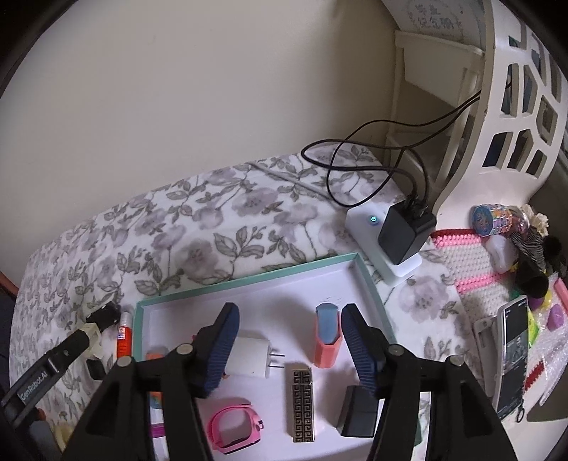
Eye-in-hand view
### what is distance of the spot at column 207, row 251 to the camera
12.0in.

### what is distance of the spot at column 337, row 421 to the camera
6.6in.

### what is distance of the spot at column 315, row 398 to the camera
7.3in.

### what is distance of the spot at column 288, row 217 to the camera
12.7in.

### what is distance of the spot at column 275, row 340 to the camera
8.9in.

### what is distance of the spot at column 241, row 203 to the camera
13.8in.

